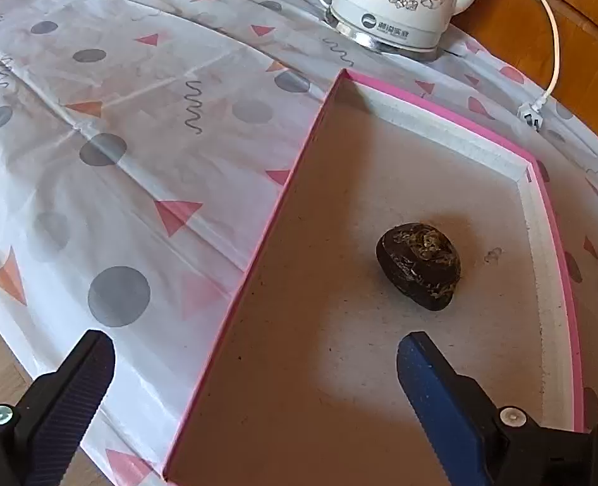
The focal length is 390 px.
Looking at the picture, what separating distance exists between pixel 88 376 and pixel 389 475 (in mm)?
127

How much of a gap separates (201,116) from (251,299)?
0.144 meters

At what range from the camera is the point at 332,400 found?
15.7 cm

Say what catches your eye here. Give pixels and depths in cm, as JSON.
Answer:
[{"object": "dark wrinkled fruit", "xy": [418, 264], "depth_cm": 18.3}]

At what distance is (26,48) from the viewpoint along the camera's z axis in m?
0.262

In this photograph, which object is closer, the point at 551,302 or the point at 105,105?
the point at 551,302

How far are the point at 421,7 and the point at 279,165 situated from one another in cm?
27.9

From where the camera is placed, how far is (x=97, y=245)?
0.568 feet

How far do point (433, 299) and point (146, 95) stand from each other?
9.17 inches

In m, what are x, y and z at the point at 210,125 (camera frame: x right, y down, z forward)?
(-0.059, -0.079, 0.247)

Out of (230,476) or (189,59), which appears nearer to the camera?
(230,476)

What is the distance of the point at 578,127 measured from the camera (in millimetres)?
412

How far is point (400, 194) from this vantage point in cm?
24.7

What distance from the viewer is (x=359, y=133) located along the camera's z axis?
277 mm

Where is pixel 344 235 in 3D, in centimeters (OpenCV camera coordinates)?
(2.5, -0.4, 21.4)

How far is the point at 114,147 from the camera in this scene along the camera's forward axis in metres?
0.212

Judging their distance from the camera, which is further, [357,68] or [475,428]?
[357,68]

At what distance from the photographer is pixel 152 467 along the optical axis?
142 mm
